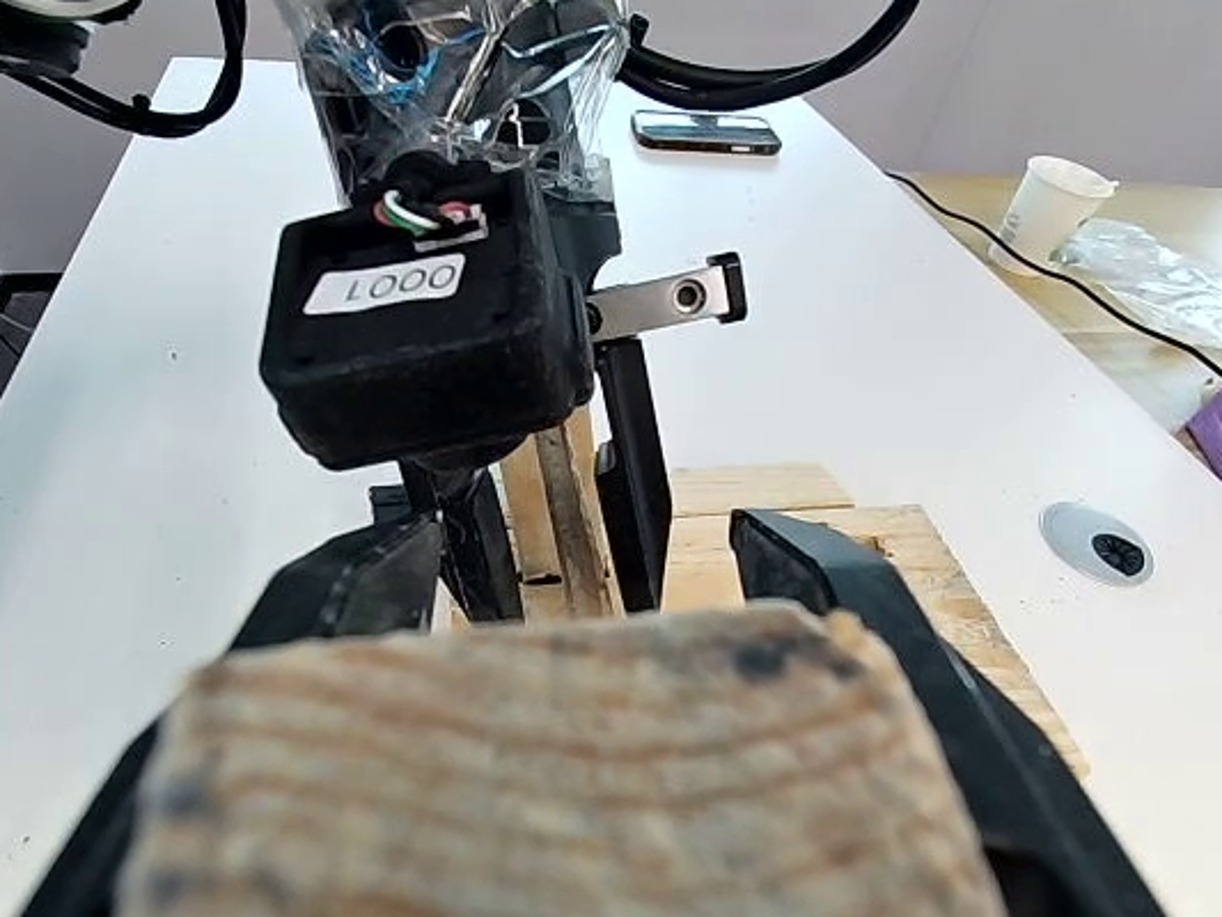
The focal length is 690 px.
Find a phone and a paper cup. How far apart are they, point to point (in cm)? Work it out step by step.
Phone: pixel (686, 131), depth ≈ 68.8 cm
Paper cup: pixel (1062, 193), depth ≈ 57.2 cm
Offset across the image ≈ 31.2 cm
Depth offset = 68.8 − 57.2 = 11.6 cm
Distance = √(offset across the image² + depth offset²) = √(31.2² + 11.6²) = 33.3 cm
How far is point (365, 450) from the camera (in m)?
0.106
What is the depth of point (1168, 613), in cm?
33.6
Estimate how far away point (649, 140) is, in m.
0.675
